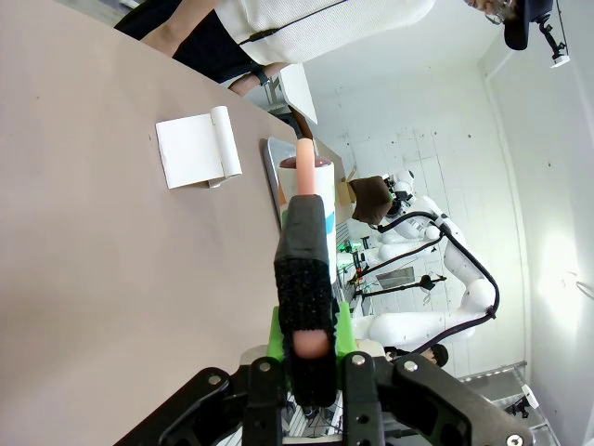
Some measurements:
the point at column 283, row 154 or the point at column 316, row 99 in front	point at column 283, row 154
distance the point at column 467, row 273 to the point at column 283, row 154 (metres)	0.76
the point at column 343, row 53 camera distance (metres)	3.69
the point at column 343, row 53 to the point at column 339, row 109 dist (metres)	0.87
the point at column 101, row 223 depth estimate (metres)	0.33
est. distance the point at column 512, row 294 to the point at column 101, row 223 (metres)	4.47
